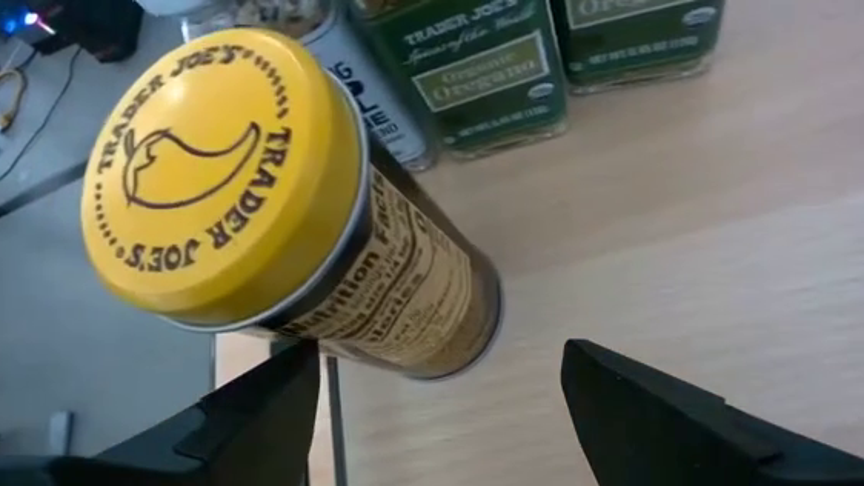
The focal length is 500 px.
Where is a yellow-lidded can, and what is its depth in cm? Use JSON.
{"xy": [272, 216], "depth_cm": 6.9}
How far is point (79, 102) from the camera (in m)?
2.166
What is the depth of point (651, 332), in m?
0.137
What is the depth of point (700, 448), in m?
0.064
